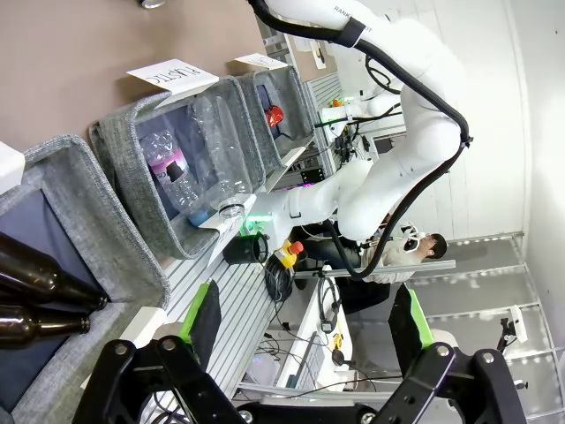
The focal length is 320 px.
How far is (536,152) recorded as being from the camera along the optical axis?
2.504 metres

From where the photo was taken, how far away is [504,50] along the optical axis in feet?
7.657

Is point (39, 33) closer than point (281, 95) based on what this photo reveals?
Yes

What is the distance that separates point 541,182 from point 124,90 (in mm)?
3520

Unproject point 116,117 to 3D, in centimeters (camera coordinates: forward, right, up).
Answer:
(35.3, -21.0, 12.5)

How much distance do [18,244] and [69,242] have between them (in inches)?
3.63

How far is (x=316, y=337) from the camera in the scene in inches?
42.26

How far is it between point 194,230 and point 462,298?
10.245 ft

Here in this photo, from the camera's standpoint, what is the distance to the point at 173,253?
41.4 centimetres

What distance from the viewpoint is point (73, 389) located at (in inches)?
10.09

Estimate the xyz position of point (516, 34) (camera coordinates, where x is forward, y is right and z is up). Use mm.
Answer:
(2194, 2334, 1813)

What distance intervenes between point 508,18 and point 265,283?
336.0 centimetres

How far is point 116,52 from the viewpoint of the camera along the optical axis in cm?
41.6

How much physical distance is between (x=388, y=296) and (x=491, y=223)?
5.598ft

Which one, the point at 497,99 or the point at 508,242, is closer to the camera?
the point at 497,99

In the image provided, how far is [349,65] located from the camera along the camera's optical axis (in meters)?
2.774

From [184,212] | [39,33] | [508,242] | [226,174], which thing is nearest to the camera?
[39,33]

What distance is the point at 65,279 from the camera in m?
0.285

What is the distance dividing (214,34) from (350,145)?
5.871 ft

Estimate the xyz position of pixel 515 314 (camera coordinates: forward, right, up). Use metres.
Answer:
(0.464, 0.431, -0.182)

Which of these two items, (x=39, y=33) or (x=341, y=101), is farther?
(x=341, y=101)

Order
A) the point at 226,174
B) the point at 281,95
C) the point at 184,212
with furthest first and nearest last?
the point at 281,95 → the point at 226,174 → the point at 184,212

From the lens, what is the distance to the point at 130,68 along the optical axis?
443mm
